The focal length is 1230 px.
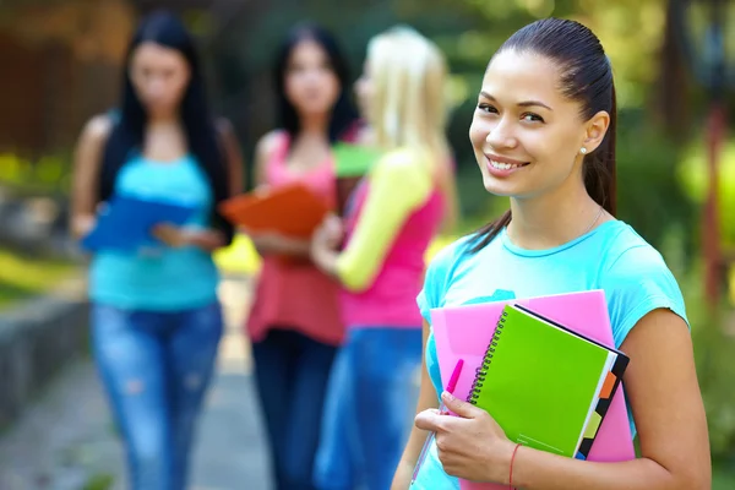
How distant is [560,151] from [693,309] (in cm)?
485

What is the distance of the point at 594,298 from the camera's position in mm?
1936

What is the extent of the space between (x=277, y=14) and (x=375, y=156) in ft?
55.1

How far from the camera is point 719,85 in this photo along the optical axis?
809 cm

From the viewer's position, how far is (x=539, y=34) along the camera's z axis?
6.75 ft

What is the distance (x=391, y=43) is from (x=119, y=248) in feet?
3.82

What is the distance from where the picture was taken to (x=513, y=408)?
2.00 meters

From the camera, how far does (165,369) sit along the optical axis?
4.25 m

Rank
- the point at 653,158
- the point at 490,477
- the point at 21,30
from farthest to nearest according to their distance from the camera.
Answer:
the point at 21,30
the point at 653,158
the point at 490,477

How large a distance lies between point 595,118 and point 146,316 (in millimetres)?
2473

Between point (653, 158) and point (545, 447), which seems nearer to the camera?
point (545, 447)

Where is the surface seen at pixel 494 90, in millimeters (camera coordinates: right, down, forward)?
(210, -257, 2035)

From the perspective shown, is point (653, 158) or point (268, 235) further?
point (653, 158)

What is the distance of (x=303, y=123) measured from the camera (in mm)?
4695

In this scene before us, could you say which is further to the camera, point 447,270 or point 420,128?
point 420,128

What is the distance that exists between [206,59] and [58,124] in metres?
3.18

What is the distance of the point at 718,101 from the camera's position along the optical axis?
27.2 ft

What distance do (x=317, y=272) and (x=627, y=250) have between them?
2508 millimetres

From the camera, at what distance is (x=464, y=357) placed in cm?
206

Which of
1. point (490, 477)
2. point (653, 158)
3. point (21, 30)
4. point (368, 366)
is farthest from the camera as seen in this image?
point (21, 30)

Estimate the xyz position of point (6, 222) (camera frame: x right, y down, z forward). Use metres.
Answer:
(-3.78, -0.24, 12.88)

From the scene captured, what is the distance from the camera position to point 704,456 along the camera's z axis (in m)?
1.95

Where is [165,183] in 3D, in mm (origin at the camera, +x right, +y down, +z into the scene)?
(-719, -221, 4383)
